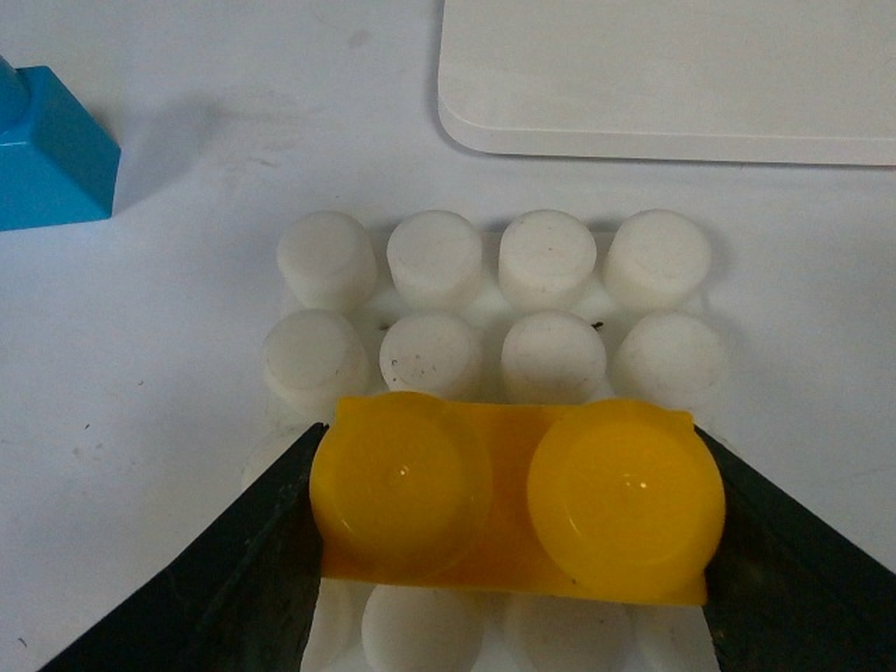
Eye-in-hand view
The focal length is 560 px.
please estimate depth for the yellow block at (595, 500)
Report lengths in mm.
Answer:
73 mm
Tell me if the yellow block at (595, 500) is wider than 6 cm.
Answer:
No
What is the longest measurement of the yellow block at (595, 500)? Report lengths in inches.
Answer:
2.2 in
